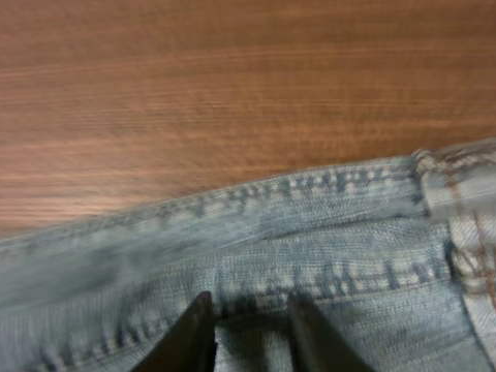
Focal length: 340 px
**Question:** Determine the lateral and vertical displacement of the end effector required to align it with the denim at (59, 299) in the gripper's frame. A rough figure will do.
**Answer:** Left 8 cm, then down 2 cm.

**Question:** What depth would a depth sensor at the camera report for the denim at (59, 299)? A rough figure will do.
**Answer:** 13 cm.

